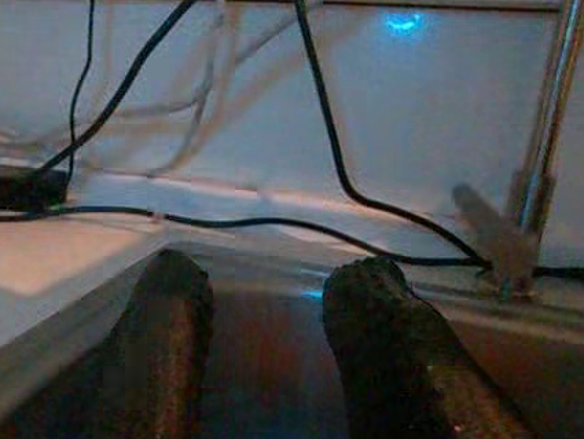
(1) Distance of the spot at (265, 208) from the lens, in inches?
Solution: 19.3 in
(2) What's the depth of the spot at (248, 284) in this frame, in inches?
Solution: 15.7 in
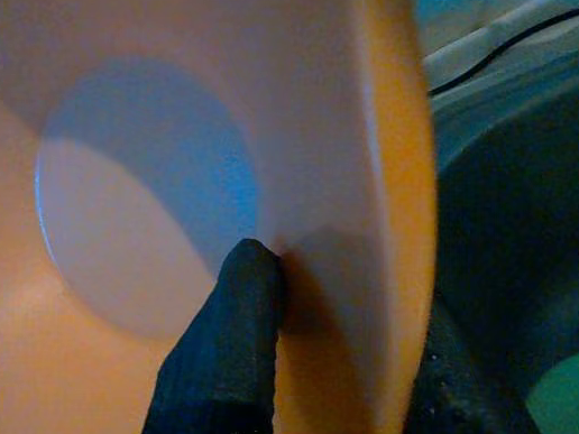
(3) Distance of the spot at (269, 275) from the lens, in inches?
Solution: 3.2 in
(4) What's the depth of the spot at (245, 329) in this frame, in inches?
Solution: 2.6 in
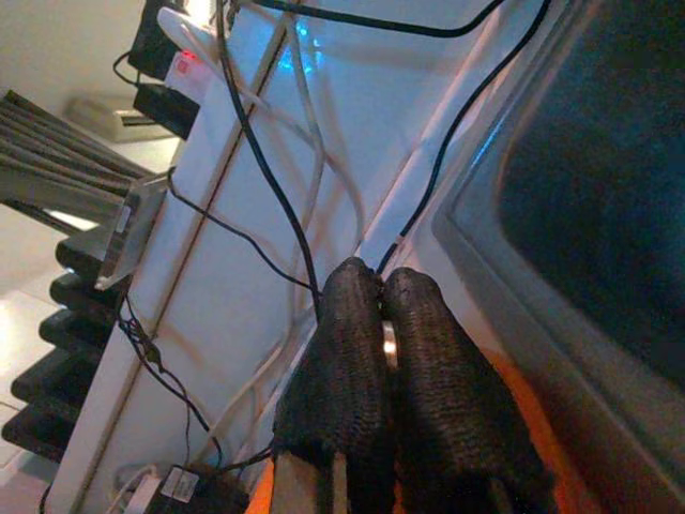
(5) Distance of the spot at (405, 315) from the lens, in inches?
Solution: 3.1 in
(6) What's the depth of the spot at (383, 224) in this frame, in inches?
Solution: 17.7 in
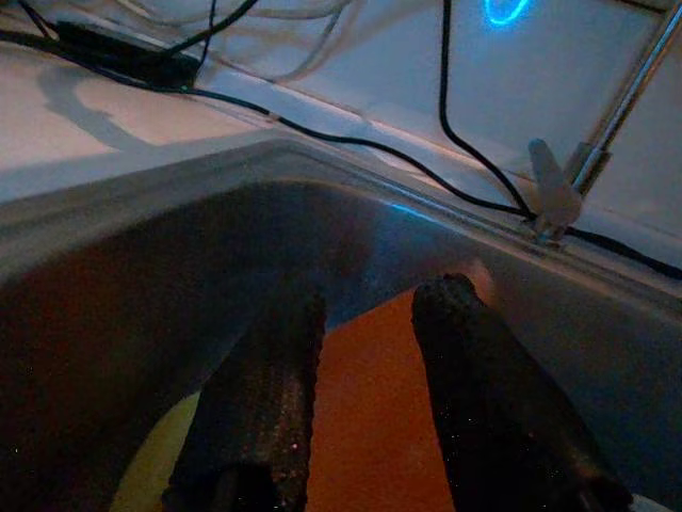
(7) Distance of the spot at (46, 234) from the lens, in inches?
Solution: 7.0 in
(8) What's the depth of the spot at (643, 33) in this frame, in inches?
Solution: 13.6 in
